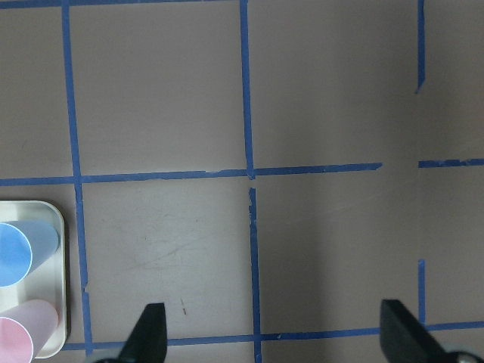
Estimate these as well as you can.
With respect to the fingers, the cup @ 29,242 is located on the left.
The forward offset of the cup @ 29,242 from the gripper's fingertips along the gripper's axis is 26.1 centimeters.
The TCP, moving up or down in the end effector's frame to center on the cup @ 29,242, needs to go 4.3 centimeters down.
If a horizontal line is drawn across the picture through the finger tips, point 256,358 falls below it.
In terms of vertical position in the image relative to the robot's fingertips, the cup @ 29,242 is further up.
